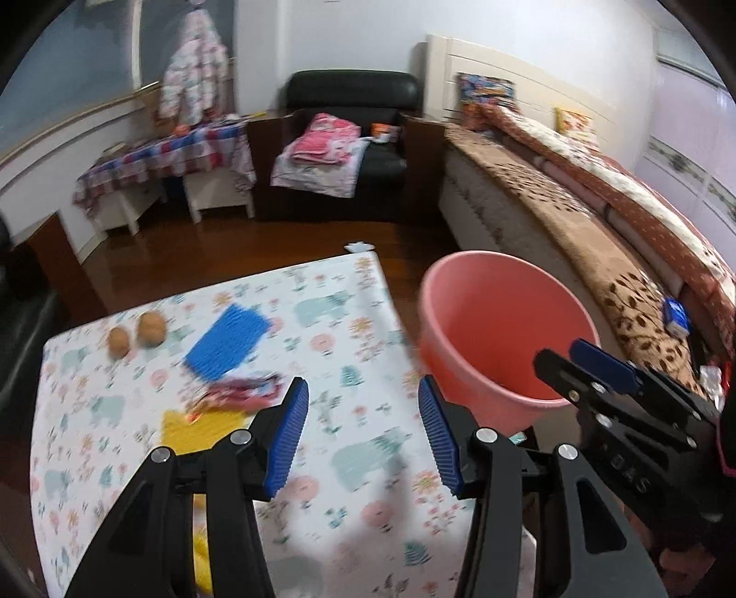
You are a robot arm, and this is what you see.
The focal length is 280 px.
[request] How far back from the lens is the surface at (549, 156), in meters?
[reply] The surface at (549, 156) sits about 0.778 m away.
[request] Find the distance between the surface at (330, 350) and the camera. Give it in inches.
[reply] 10.9 in, roughly.
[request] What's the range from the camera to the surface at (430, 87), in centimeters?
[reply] 130.1 cm or so.
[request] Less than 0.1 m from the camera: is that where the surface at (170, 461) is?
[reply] Yes
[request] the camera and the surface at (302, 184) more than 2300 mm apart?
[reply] No
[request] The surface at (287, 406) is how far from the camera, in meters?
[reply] It's 0.098 m away.
